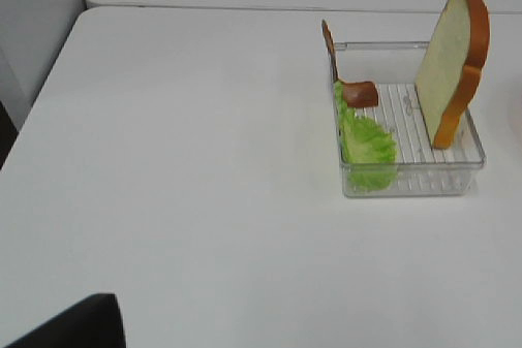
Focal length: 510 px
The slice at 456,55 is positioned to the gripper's right.
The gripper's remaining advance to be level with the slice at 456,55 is 39.2 centimeters.
